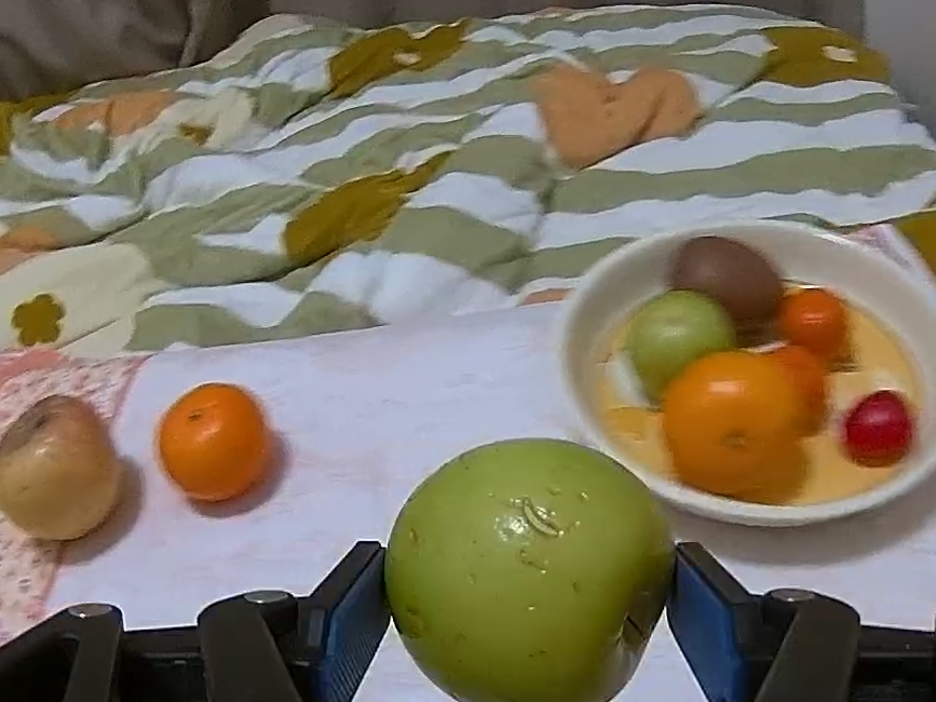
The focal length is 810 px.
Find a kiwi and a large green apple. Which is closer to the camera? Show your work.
Kiwi: pixel (713, 266), depth ≈ 39.2 cm
Large green apple: pixel (532, 558), depth ≈ 11.9 cm
Comparison: 11.9 < 39.2
Closer to the camera: large green apple
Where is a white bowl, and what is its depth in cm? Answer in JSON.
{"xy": [809, 256], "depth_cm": 42.2}
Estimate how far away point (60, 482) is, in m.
0.330
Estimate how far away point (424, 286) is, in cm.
72.1
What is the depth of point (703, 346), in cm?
34.9
